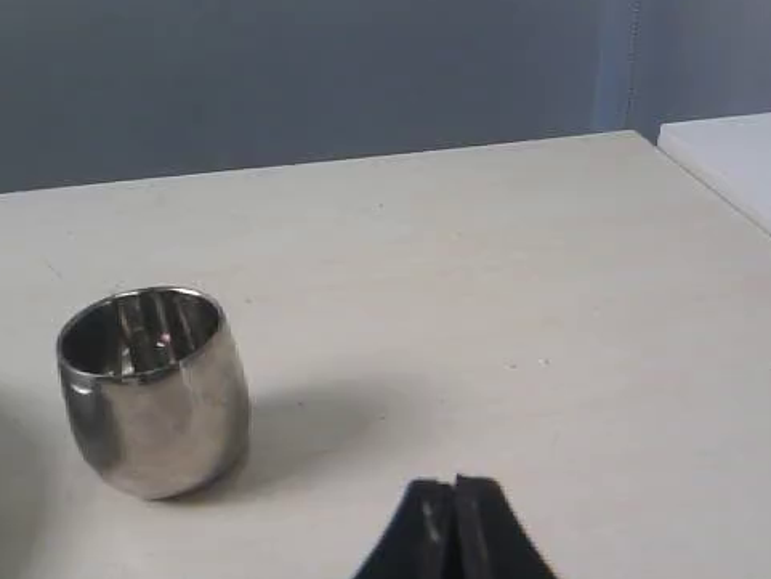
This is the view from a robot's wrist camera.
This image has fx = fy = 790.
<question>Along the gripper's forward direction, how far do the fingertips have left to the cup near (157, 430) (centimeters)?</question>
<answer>Around 18.8 centimeters.</answer>
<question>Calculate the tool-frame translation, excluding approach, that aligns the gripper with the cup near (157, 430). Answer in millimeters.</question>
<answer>120 millimeters left, 82 millimeters down.</answer>
